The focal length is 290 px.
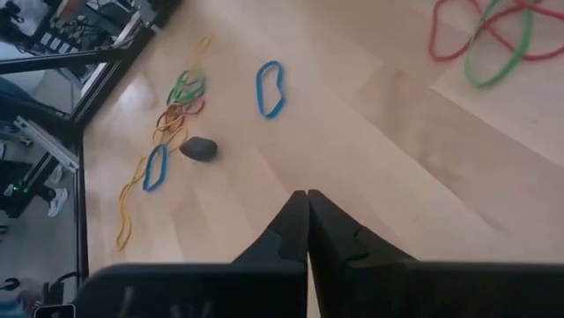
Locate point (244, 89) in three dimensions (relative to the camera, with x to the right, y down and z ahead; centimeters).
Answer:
(-4.4, -8.2, 34.5)

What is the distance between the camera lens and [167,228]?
0.342m

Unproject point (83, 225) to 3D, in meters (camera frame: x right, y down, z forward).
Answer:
(-0.335, 0.115, 0.480)

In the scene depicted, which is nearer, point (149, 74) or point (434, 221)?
point (434, 221)

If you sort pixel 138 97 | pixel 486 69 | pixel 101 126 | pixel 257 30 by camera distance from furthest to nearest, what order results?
1. pixel 101 126
2. pixel 138 97
3. pixel 257 30
4. pixel 486 69

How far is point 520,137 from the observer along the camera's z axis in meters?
0.171

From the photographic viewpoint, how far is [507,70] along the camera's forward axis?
0.612 ft

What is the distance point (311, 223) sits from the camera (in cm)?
8.4

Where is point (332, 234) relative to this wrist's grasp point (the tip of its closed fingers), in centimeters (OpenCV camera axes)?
(0.2, 0.1, -3.7)

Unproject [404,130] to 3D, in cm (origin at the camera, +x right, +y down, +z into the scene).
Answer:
(9.2, -2.1, 21.4)

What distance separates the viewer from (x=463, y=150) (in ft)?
0.611

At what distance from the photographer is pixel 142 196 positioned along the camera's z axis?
1.309 feet

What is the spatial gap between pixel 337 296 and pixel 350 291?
10mm

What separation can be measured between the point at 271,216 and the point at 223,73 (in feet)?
0.715

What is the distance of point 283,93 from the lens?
304 millimetres

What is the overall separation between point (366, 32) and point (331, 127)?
0.320 ft

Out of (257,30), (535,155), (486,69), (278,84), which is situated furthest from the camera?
(257,30)

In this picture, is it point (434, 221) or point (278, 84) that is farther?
point (278, 84)

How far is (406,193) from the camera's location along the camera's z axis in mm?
198

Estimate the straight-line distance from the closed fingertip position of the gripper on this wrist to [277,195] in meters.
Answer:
0.156

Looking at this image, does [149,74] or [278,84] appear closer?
[278,84]

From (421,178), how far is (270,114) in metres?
0.161

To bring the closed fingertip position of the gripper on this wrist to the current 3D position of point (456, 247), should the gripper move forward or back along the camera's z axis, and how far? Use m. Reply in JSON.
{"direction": "forward", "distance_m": 0.062}

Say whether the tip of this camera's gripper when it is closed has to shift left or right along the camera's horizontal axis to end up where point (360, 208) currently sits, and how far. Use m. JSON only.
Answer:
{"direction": "right", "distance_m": 0.049}

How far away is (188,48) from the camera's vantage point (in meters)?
0.471

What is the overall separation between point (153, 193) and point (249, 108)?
181mm

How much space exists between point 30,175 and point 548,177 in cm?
91.8
